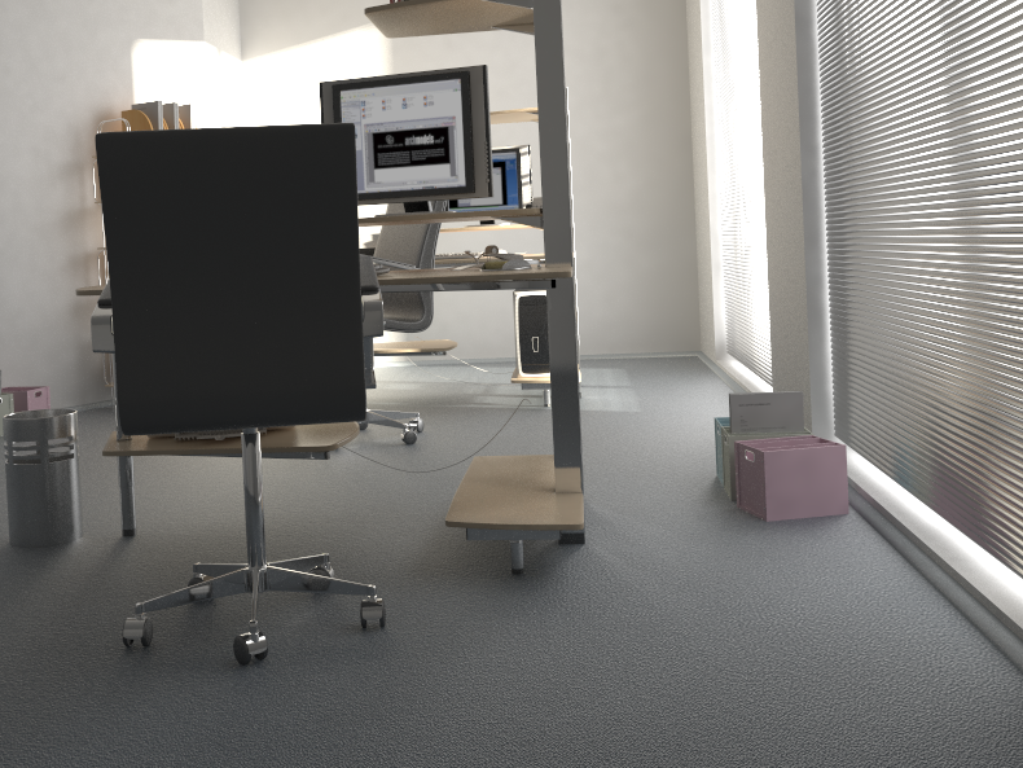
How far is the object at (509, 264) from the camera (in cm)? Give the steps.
Endpoints: (481, 265), (530, 262)
Physical size ≈ 12.6 cm
Size in pixels = √((530 - 481)² + (265 - 262)²) = 49 px
Focal length ≈ 1150 px
Depth = focal length × physical size / size in pixels = 1150 × 12.6 / 49 = 295.7 cm
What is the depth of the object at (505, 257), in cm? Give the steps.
Endpoints: (481, 257), (524, 257)
Physical size ≈ 11.5 cm
Size in pixels = 524 - 481 = 43 px
Depth = focal length × physical size / size in pixels = 1150 × 11.5 / 43 = 307.6 cm
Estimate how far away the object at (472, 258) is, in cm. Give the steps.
Endpoints: (446, 257), (502, 257)
Physical size ≈ 15.5 cm
Size in pixels = 502 - 446 = 56 px
Depth = focal length × physical size / size in pixels = 1150 × 15.5 / 56 = 318.3 cm
